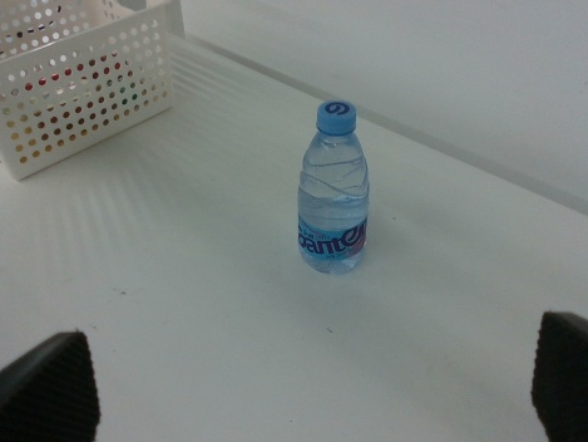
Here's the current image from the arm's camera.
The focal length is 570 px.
- How far does the camera sit from the bottle? I need it in centimetres. Leave out the unit.
= 47.8
- For my lab report, what is the width of the bottle? I need it in centimetres. Leave out the unit.
= 5.9
